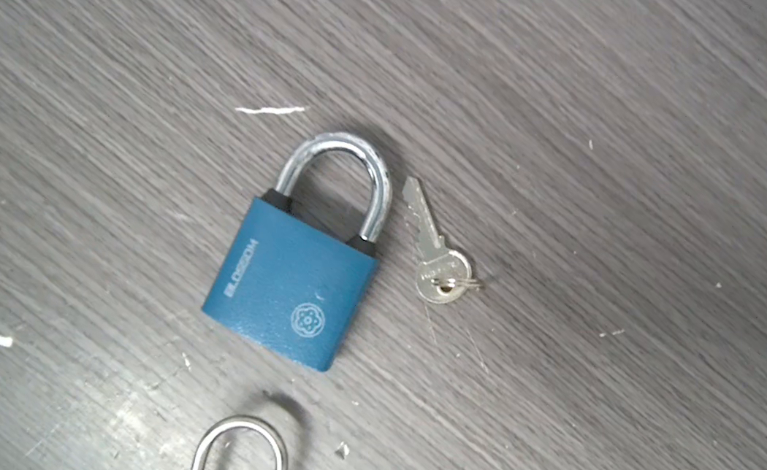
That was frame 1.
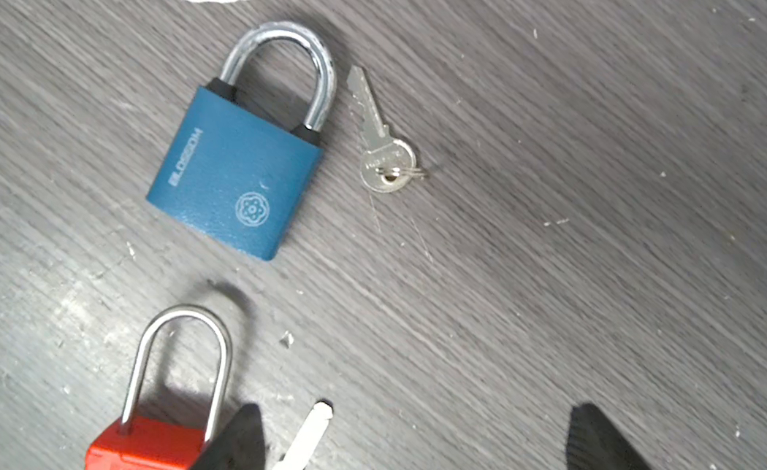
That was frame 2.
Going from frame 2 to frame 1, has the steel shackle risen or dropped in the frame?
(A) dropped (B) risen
A
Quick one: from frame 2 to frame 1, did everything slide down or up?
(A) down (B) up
A
